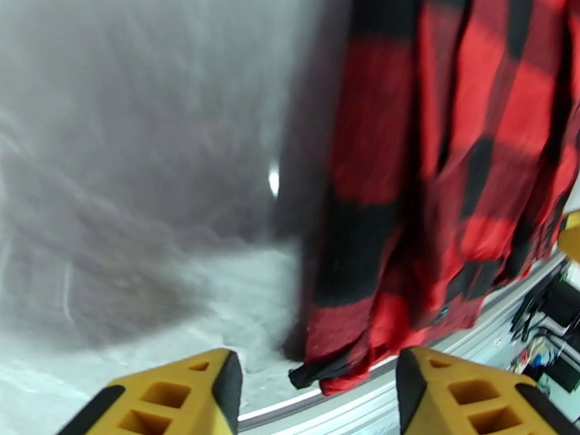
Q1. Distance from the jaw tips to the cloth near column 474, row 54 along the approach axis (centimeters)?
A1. 3.7 centimeters

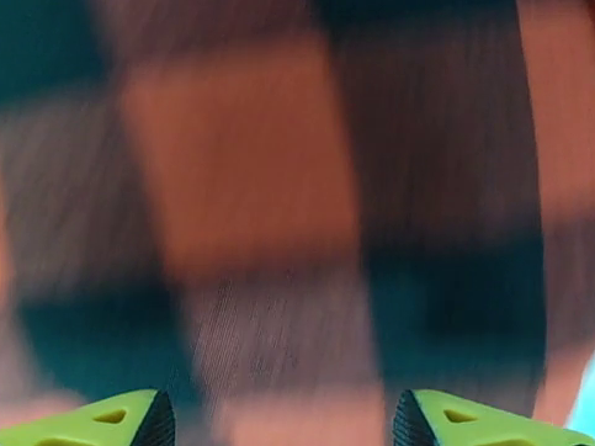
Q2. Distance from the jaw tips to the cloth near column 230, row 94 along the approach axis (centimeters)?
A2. 3.4 centimeters

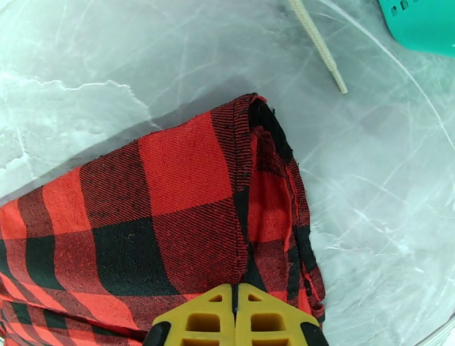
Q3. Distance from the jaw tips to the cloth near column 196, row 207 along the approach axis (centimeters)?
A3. 2.5 centimeters

